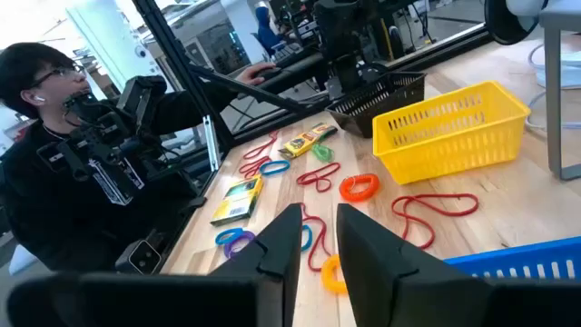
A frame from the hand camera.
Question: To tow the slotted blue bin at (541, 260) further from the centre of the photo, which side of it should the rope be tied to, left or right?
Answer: Right.

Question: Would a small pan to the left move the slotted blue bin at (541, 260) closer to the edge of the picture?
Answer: Yes.

